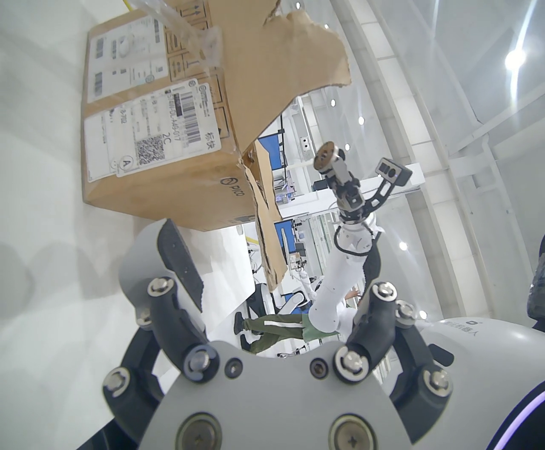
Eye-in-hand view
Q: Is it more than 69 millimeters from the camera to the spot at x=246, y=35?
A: Yes.
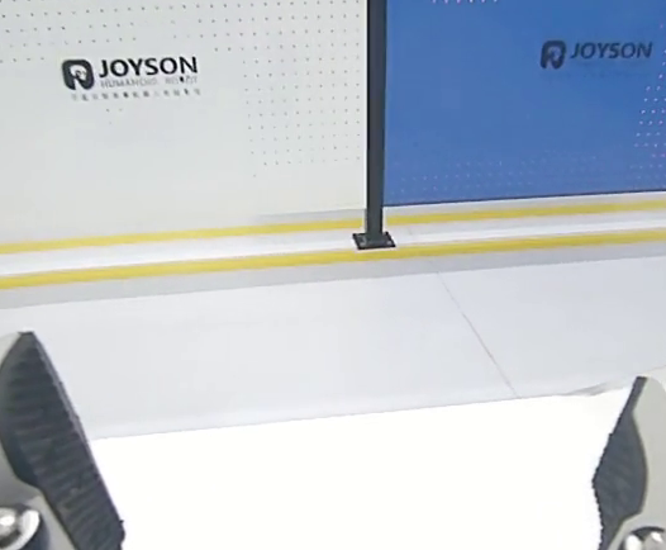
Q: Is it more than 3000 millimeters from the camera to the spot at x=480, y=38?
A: No.
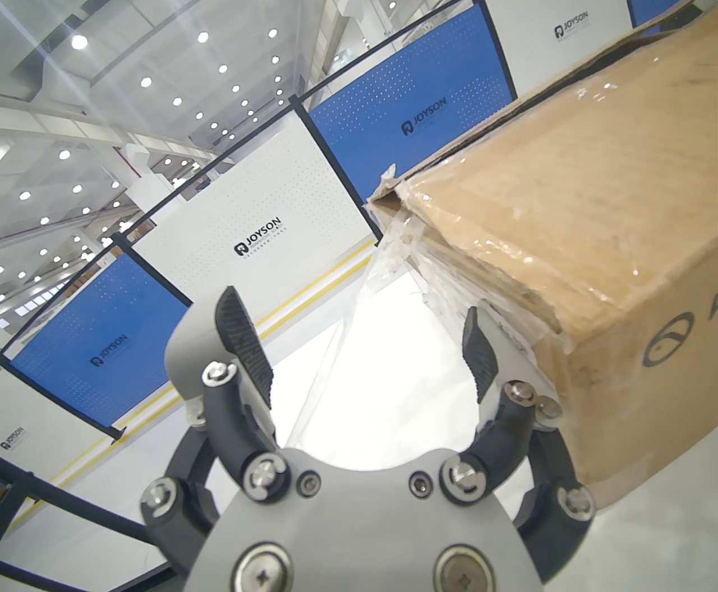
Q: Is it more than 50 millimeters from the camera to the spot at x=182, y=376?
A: Yes.
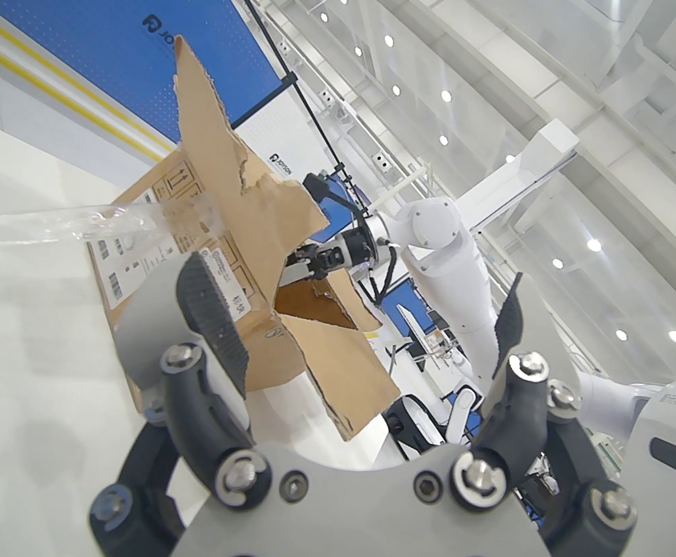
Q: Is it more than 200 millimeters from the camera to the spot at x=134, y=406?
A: Yes.
